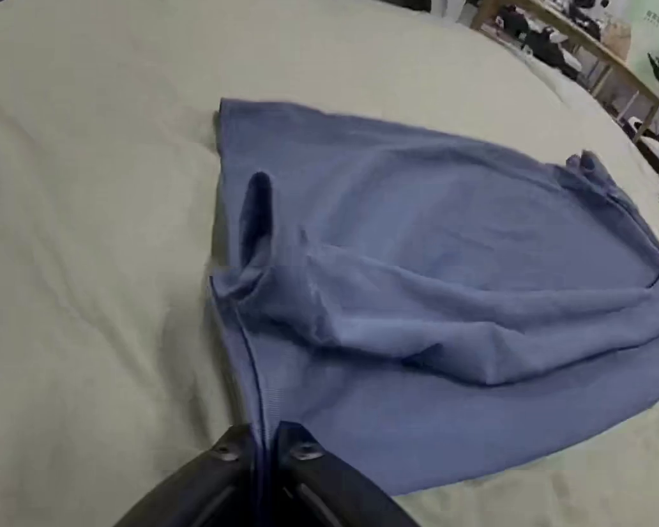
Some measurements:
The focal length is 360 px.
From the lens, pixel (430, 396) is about 0.185 meters away.
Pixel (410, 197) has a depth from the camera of 0.265 meters.
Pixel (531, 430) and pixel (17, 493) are 0.287 meters apart.
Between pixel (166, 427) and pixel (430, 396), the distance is 0.138 meters.
